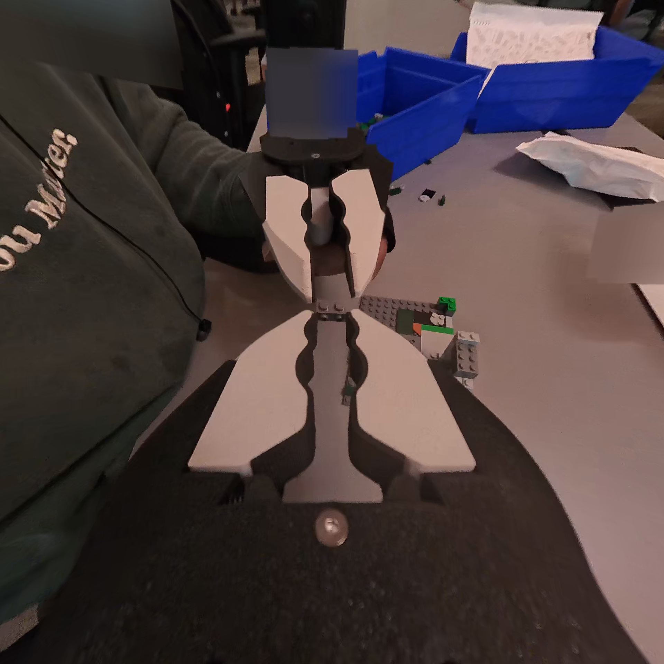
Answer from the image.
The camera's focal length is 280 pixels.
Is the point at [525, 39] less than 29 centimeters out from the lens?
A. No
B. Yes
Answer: A. No
